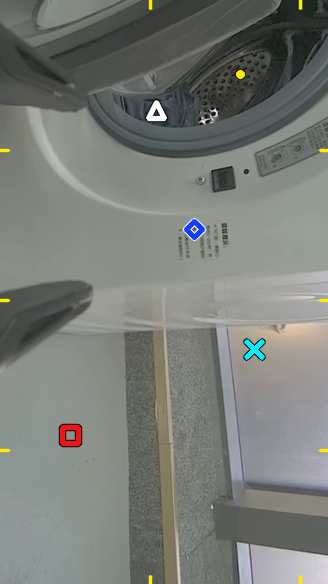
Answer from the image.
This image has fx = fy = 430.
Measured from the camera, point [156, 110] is 22.5 inches away.
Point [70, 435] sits 38.2 inches from the camera.
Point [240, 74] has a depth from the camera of 31.4 inches.
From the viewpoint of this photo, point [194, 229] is 16.1 inches away.
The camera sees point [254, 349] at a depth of 56.0 inches.
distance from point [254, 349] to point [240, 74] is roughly 34.3 inches
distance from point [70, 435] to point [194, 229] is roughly 27.5 inches
